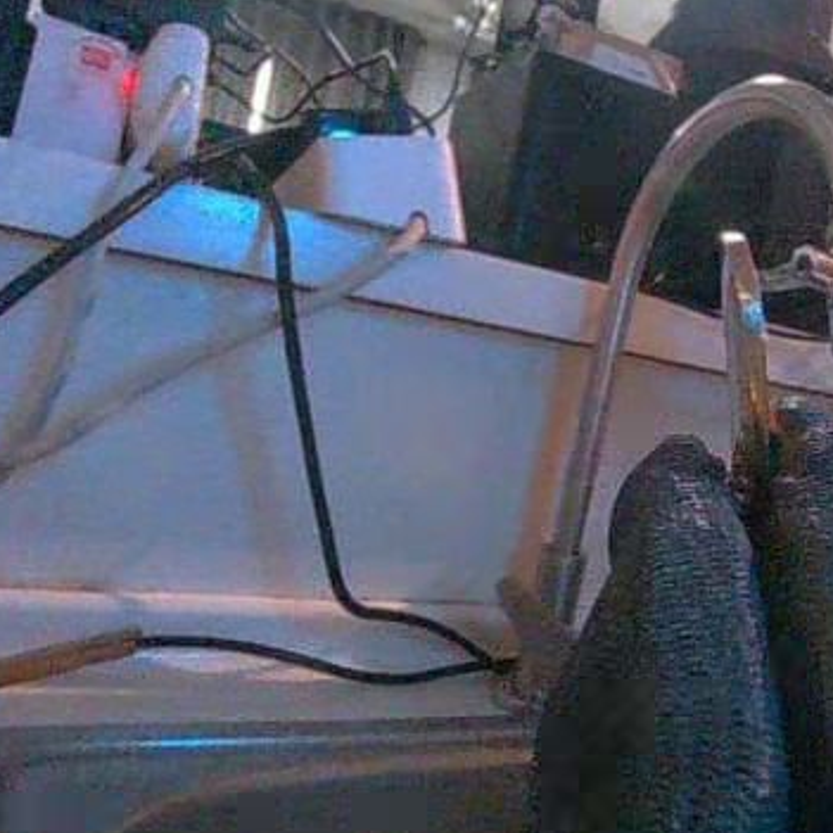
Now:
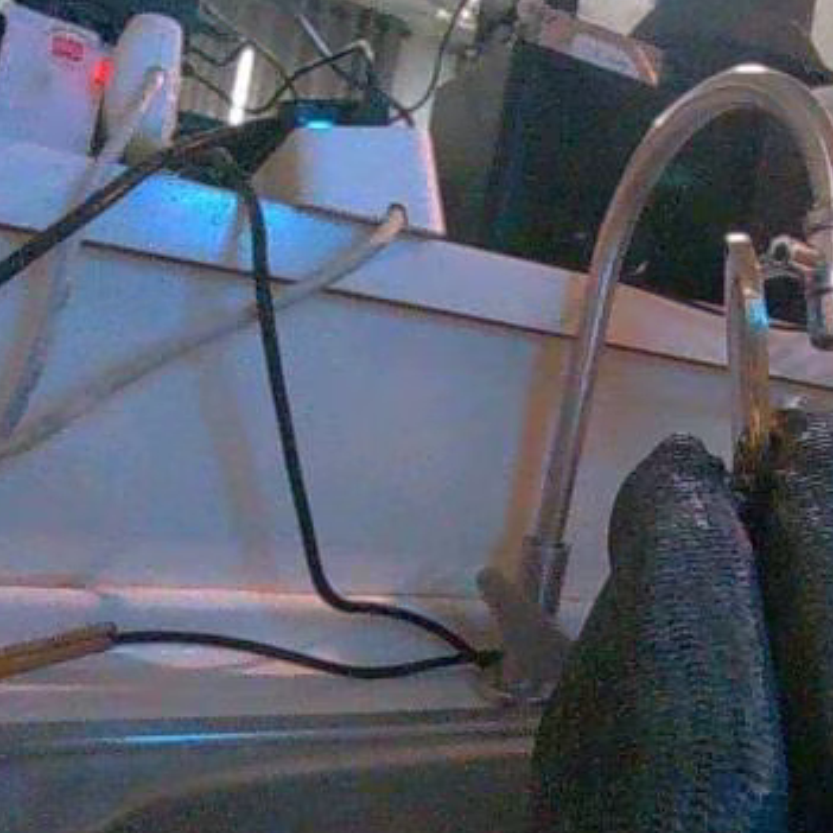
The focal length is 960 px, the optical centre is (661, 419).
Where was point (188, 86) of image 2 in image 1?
[210, 95]
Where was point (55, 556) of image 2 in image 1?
[77, 560]
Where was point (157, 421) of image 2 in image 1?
[179, 427]
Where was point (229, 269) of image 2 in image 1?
[252, 276]
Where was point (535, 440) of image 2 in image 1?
[552, 448]
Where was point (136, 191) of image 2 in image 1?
[161, 198]
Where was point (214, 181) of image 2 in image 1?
[238, 189]
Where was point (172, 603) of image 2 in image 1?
[191, 608]
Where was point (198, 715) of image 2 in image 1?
[216, 720]
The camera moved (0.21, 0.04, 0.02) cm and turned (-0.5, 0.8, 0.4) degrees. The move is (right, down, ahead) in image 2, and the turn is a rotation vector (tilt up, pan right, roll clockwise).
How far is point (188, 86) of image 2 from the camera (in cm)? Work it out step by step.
Match in image 1: (210, 95)
Lens distortion: small
Corrected for the turn = (210, 95) rotated by (0.5, -0.8, -0.4) degrees = (190, 87)
Shift in x = 190 − 188 = 2 px, too small to triangulate
Depth ≈ 45.1 cm
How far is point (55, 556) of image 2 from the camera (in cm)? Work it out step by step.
Match in image 1: (77, 560)
Lens distortion: small
Corrected for the turn = (77, 560) rotated by (0.5, -0.8, -0.4) degrees = (60, 557)
Shift in x = 60 − 55 = 5 px, too small to triangulate
Depth ≈ 43.9 cm
